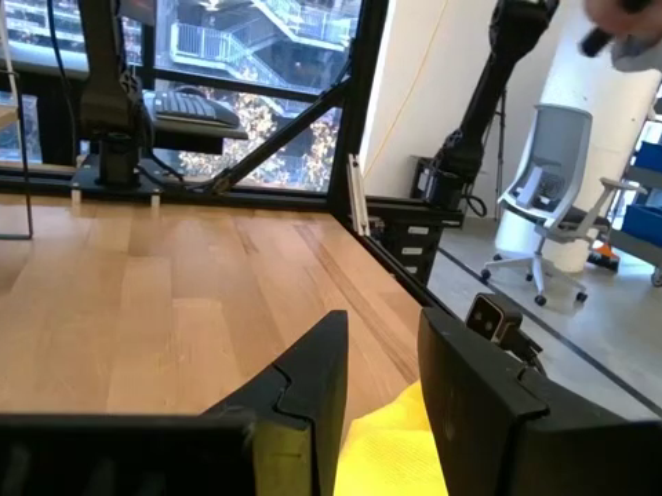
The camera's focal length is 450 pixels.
Of the surface at <275, 46> and the surface at <130, 409>, the lower depth value goes to the surface at <130, 409>.
The range from the camera to the surface at <250, 170> is 0.77 m.
When the surface at <390, 84> and the surface at <553, 339> are compared by camera distance, the farther is the surface at <390, 84>.
As for the surface at <505, 121> and the surface at <350, 420>, the farther away is the surface at <505, 121>.
A straight line from the surface at <250, 170> to the surface at <390, 84> would be 2.60 m long.
